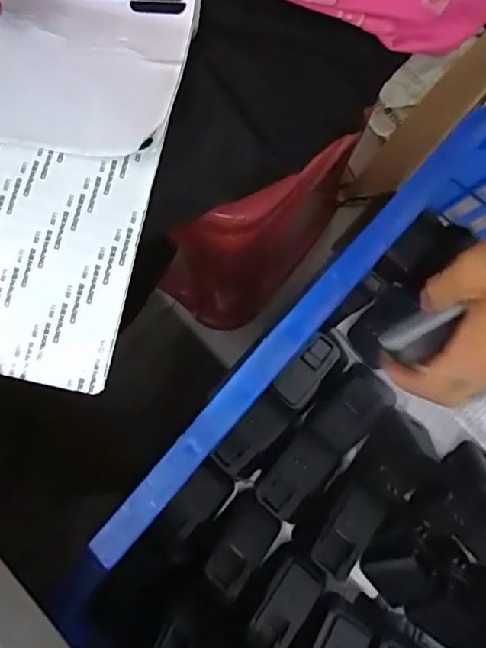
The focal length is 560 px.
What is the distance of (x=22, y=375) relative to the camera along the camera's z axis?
0.989ft

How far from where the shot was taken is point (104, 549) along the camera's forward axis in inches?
13.24

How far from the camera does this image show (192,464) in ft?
1.13

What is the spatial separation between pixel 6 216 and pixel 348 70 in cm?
27.2

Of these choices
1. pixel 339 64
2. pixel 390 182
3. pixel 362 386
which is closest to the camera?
pixel 339 64

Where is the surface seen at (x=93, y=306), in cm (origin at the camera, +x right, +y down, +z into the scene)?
(-8.4, -1.1, 30.5)

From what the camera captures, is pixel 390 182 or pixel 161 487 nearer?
pixel 161 487

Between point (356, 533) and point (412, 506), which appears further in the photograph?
point (412, 506)

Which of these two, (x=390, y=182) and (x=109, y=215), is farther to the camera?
(x=390, y=182)

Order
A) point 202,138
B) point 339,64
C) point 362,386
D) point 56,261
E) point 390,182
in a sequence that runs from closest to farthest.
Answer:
point 56,261, point 202,138, point 339,64, point 362,386, point 390,182

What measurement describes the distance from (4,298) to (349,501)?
283 millimetres

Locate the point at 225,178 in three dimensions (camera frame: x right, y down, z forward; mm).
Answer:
(-12, -96, 355)

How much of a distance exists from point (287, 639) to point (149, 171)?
334mm

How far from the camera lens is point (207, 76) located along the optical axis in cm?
33.1

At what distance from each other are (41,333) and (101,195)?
0.275ft

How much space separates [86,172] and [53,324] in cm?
8.8

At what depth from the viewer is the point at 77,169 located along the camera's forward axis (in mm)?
304

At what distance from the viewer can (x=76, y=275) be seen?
302 mm

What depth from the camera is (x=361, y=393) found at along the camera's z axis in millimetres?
457

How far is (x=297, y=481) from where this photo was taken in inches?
17.22

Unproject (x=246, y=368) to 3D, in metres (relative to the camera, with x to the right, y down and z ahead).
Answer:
(0.001, 0.025, 0.351)

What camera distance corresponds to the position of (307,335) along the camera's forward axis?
35.3 centimetres

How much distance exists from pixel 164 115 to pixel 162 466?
0.20 meters
